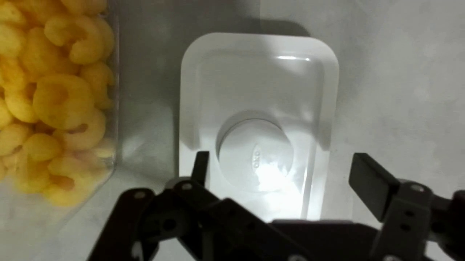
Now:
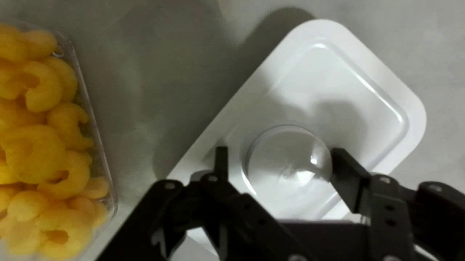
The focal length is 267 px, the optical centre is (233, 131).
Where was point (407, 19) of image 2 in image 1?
[407, 72]
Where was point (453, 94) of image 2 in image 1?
[425, 142]
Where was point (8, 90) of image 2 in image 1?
[58, 37]
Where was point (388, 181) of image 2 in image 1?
on the gripper
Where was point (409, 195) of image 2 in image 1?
on the gripper
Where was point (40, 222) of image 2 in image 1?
[52, 165]
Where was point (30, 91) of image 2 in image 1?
[78, 43]
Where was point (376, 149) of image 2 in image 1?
hidden
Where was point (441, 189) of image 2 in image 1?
on the gripper
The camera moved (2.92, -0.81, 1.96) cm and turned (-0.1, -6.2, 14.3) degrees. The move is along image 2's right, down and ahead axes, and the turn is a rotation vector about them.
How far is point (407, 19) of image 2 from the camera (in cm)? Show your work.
In image 1: (407, 72)
Lens distortion: small
With the camera's turn undone = (407, 72) rotated by (0.1, 6.2, -14.3) degrees = (429, 19)
Shift in x = 429 - 407 = 22 px
Pixels from centre = 429 - 233 = 196 px
Depth = (focal length * move right - pixels from centre * move ahead) / shift = (267 * 2.92 - 196 * 1.96) / 22 = (779.64 - 384.16) / 22 = 395.48 / 22 = 18.0 cm
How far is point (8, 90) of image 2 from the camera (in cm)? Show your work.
In image 1: (58, 37)
Lens distortion: small
With the camera's turn undone = (58, 37) rotated by (0.1, 6.2, -14.3) degrees = (80, 82)
Shift in x = 80 - 8 = 72 px
Pixels from centre = 80 - 233 = -153 px
Depth = (focal length * move right - pixels from centre * move ahead) / shift = (267 * 2.92 - (-153) * 1.96) / 72 = (779.64 - (-299.88)) / 72 = 1079.52 / 72 = 15.0 cm
